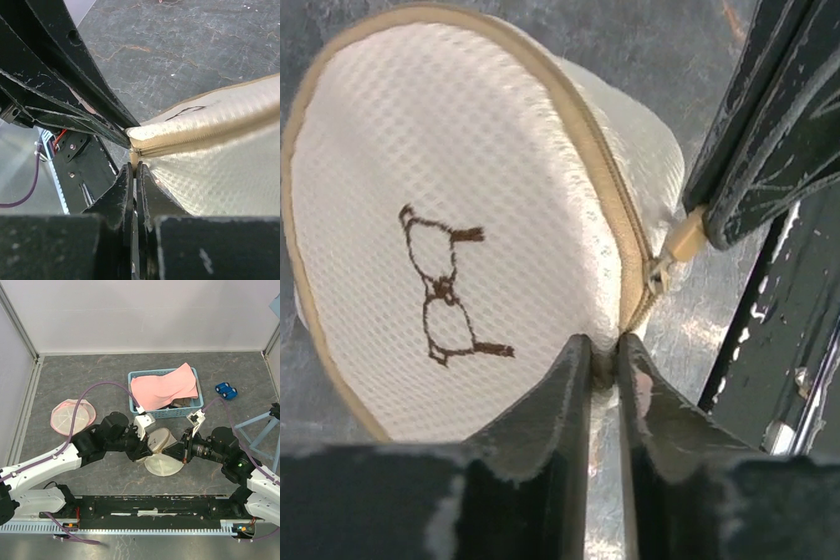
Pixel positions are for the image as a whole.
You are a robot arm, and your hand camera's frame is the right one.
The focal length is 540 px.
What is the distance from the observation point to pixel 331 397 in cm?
27.0

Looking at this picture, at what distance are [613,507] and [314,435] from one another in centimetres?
15.7

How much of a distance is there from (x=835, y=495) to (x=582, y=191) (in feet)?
0.372

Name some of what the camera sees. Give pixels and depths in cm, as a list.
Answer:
- round laundry bag (448,164): 15.9 cm

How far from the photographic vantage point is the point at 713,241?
0.131m

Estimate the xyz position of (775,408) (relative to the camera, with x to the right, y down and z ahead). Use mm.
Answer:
(131, 78, 314)

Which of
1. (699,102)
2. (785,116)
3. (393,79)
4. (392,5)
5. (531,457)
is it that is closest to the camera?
(531,457)

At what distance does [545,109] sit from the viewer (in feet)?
0.460

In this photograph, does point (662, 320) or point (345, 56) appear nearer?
point (345, 56)

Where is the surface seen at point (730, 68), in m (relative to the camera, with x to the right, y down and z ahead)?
(0.109, -0.133, 0.330)

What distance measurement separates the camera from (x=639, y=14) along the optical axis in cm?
32.0

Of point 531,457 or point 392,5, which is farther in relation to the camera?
point 392,5

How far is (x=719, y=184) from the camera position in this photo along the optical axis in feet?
0.407

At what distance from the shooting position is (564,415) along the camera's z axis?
0.292 feet

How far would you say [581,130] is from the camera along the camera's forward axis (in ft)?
0.453

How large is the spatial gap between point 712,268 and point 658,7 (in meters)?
0.162

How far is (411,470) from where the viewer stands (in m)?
0.034

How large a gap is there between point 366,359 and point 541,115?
11.4cm
